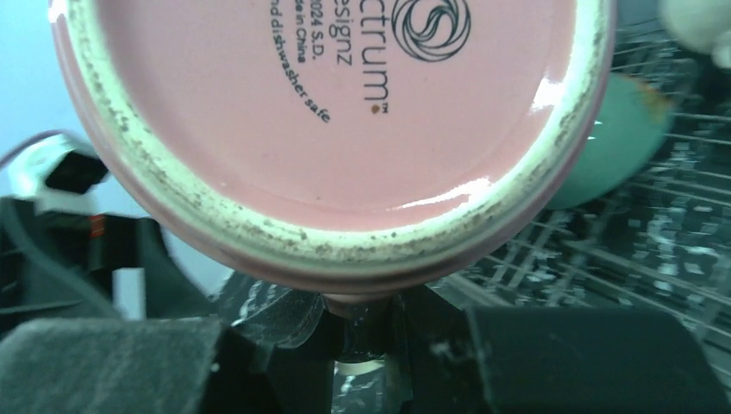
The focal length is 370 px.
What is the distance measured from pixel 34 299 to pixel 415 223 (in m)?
0.29

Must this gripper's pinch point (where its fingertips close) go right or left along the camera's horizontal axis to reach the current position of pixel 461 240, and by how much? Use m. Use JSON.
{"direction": "right", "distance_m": 0.019}

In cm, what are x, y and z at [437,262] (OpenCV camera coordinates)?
(1.3, 0.9, 6.9)

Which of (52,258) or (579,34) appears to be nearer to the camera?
(579,34)

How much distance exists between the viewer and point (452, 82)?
0.231 feet

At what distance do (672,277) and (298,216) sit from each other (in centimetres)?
43.6

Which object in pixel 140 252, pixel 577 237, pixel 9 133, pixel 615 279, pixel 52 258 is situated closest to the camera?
pixel 52 258

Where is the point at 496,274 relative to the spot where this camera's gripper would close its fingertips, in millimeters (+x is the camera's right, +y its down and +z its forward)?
(164, 60, 313)

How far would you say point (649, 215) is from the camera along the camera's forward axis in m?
0.40

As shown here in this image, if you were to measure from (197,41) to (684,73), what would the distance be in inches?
23.13

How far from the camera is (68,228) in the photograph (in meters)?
0.30

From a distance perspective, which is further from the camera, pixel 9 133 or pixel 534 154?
pixel 9 133

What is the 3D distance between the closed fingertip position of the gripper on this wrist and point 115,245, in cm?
28.6

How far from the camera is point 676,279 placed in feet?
1.18

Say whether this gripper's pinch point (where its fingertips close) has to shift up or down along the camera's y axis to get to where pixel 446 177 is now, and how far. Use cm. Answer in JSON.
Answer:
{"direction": "up", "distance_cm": 2.5}

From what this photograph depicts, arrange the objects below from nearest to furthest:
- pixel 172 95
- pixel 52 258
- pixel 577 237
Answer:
pixel 172 95, pixel 52 258, pixel 577 237

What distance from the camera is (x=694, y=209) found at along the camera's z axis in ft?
1.26

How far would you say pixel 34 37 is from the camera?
22.49 inches

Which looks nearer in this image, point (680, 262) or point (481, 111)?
point (481, 111)

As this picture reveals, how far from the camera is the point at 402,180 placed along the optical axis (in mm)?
69

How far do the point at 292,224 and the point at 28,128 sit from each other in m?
0.76

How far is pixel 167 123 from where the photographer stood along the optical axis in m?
0.07

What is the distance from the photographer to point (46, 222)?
10.80 inches

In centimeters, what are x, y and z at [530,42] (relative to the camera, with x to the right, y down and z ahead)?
(3.2, -3.3, 7.2)

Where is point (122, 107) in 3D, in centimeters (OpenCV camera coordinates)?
(-4.2, -1.8, 6.3)

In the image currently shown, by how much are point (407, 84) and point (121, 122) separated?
5.0 centimetres

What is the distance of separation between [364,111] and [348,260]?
1.08 inches
